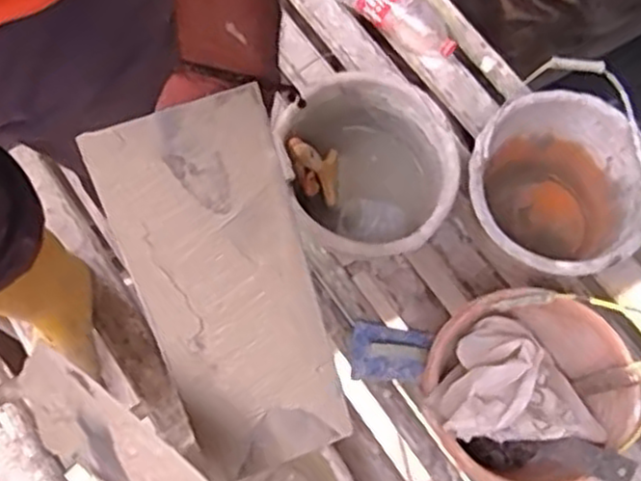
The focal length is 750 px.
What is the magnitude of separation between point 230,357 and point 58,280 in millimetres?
735

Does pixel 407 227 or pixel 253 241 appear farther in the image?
pixel 407 227

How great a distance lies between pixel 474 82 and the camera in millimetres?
1380

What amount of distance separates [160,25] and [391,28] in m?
0.851

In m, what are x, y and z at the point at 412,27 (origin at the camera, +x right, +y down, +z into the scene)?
(0.168, -0.391, 1.380)

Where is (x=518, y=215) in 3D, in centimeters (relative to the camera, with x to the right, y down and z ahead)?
(32.9, -4.2, 124.7)

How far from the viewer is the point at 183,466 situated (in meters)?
0.372

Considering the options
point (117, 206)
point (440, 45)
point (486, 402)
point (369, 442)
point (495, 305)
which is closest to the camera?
point (117, 206)

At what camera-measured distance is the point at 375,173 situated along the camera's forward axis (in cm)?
122.2

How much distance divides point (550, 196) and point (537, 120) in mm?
141

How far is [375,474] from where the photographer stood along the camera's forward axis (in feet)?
3.698

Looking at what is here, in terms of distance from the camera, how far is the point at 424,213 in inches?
47.88

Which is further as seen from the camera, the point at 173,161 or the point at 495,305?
the point at 495,305

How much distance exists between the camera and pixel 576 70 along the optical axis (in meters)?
1.116

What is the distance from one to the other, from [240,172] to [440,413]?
2.018 ft

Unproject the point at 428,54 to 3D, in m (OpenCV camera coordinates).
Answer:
(0.199, -0.343, 1.382)

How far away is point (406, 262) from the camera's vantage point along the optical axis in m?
1.260

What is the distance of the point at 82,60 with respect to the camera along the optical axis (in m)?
0.543

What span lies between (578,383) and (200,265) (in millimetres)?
801

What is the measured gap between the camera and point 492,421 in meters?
0.886

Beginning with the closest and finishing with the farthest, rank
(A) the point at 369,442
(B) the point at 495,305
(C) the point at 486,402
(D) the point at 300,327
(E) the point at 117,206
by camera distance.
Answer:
(E) the point at 117,206 → (D) the point at 300,327 → (C) the point at 486,402 → (B) the point at 495,305 → (A) the point at 369,442

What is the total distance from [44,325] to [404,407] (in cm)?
55.9

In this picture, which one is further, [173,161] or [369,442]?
[369,442]
